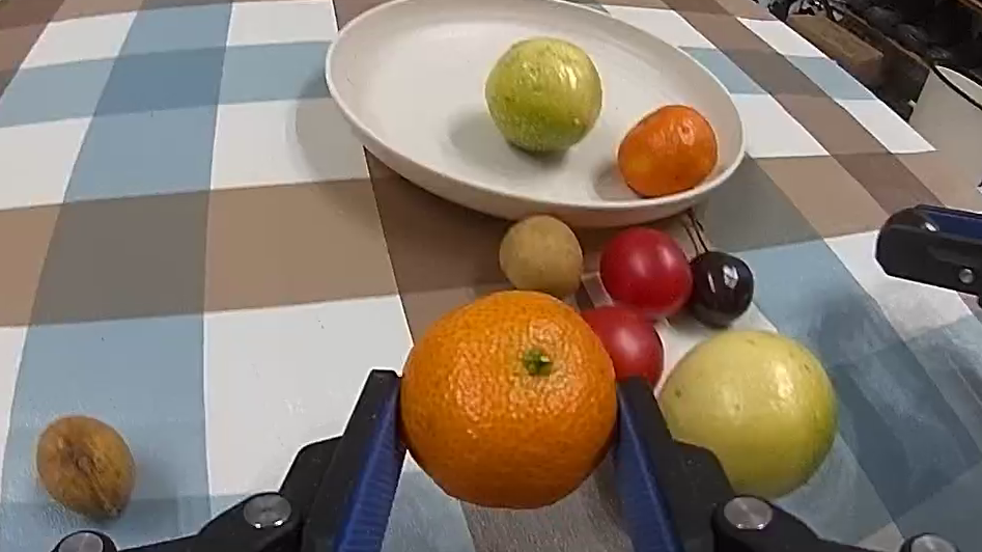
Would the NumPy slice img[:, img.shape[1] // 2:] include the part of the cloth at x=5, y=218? No
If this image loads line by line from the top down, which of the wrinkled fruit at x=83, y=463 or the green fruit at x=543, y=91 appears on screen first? The green fruit
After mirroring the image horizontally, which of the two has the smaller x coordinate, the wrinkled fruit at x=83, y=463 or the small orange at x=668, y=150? The small orange
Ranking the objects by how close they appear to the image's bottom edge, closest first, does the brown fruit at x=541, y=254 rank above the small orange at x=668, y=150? Yes
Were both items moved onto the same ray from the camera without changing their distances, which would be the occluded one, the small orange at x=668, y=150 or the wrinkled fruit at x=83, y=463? The small orange
